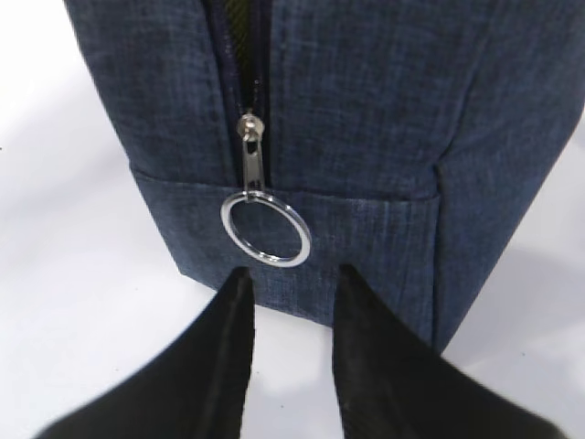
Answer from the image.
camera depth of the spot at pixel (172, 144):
6.0 inches.
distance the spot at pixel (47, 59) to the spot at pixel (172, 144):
14.3 inches.
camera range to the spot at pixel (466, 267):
6.9 inches.
